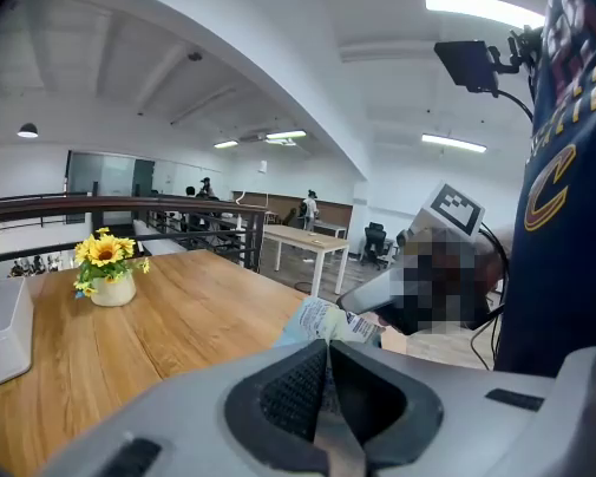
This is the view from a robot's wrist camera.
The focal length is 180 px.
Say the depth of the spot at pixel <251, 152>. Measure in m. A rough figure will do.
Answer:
6.3 metres.
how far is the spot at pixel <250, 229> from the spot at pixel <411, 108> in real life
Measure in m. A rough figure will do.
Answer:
3.7 metres.
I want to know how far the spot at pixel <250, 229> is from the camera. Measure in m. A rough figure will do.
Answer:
1.8 metres.
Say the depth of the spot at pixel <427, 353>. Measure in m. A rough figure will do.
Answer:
1.2 metres.
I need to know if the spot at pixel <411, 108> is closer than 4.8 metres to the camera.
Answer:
Yes.
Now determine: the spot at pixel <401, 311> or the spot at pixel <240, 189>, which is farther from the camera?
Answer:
The spot at pixel <240, 189>.
